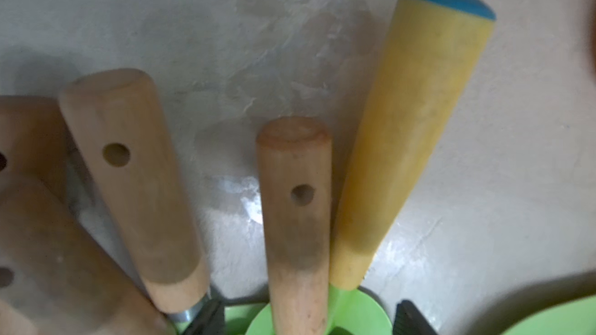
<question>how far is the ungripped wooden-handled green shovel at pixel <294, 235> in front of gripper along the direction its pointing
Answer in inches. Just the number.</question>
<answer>0.3</answer>
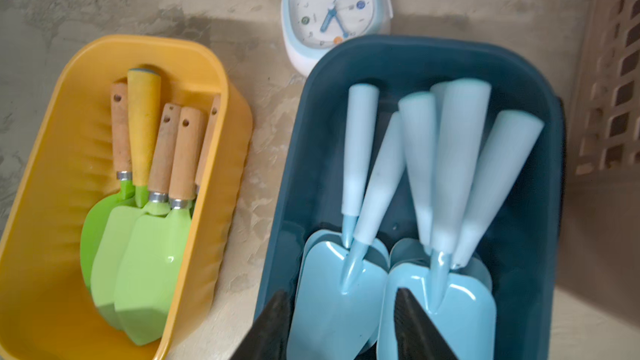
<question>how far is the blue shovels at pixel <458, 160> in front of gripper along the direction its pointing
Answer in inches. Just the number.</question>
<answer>3.3</answer>
